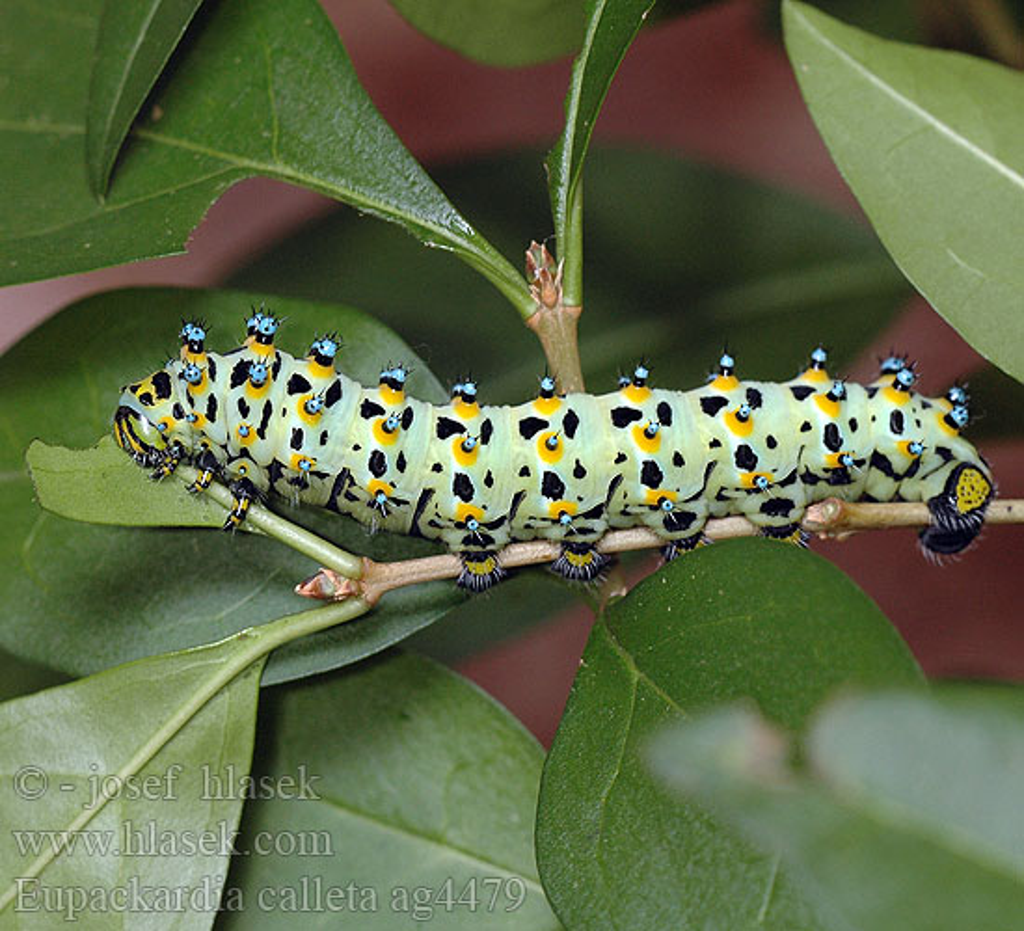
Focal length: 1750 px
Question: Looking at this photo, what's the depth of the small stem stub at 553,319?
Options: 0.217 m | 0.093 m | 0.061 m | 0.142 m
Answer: 0.142 m

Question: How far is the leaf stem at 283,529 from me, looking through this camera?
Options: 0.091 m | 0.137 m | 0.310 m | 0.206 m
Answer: 0.137 m

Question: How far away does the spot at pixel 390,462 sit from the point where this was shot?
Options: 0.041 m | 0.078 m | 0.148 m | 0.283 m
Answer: 0.148 m

